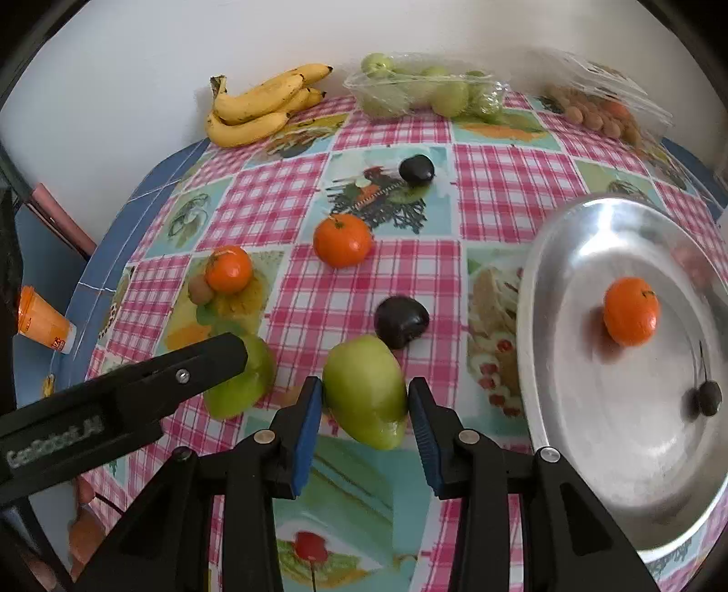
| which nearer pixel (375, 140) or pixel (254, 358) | pixel (254, 358) |
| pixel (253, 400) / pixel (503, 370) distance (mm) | 139 |
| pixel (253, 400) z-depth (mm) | 145 |
